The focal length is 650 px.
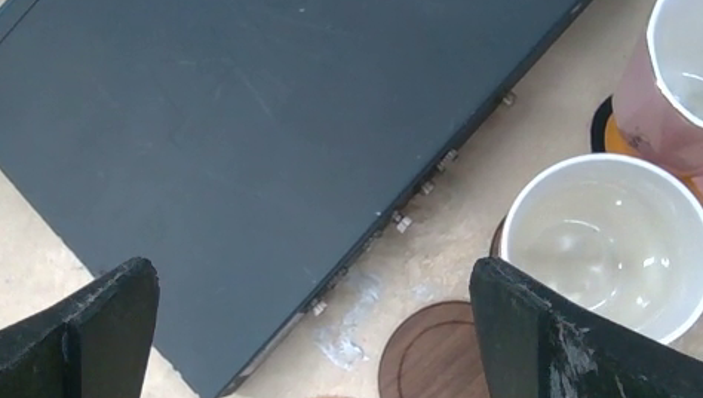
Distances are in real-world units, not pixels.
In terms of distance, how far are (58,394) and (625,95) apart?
29.0 centimetres

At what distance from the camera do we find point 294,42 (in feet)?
1.232

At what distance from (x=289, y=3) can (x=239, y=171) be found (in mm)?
104

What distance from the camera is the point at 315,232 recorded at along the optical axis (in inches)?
13.88

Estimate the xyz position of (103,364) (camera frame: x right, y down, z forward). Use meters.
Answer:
(-0.043, 0.029, 0.110)

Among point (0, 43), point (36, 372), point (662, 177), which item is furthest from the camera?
point (0, 43)

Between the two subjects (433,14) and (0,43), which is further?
(0,43)

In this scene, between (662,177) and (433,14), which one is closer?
(662,177)

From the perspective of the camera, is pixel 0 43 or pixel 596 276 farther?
pixel 0 43

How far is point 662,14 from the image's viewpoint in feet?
0.882

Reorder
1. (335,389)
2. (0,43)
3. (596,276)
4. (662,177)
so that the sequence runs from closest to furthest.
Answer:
(662,177)
(596,276)
(335,389)
(0,43)

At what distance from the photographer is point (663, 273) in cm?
28.7

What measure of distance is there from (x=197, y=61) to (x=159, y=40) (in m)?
0.031

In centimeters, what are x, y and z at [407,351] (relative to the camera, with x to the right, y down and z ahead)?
(3.1, 8.7, 37.0)

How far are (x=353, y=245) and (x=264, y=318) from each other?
0.205 feet

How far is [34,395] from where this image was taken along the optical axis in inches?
3.29

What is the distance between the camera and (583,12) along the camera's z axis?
39.4 centimetres

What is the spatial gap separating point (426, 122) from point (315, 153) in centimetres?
6.3

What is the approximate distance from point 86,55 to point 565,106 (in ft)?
0.971

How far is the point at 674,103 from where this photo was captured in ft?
0.847

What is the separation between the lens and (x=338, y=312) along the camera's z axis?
387 millimetres

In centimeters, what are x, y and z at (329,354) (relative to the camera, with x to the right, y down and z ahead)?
(-1.3, 9.2, 38.3)

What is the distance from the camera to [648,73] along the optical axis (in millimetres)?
266
